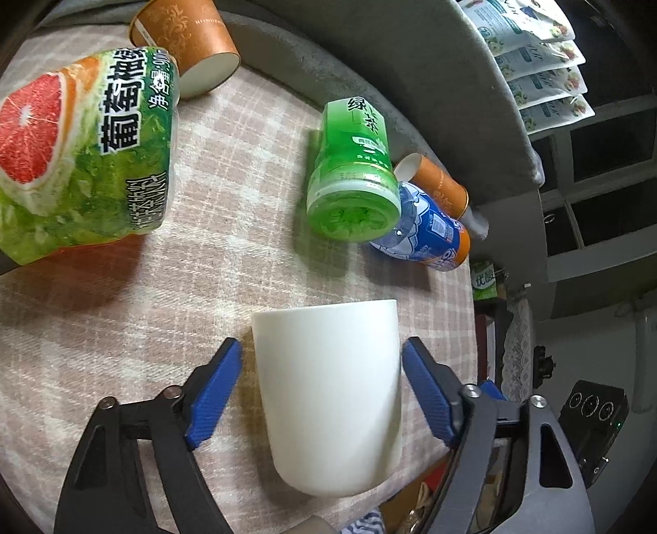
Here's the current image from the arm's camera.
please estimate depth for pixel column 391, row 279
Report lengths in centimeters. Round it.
24 centimeters
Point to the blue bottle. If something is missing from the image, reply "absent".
column 431, row 234
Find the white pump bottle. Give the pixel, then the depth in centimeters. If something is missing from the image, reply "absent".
absent
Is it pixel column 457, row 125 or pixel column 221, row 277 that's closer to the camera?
Pixel column 221, row 277
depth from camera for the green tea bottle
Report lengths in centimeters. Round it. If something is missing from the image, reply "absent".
14 centimeters
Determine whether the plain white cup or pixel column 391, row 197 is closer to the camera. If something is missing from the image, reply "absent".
The plain white cup
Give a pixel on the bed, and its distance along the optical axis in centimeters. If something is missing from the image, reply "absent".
absent
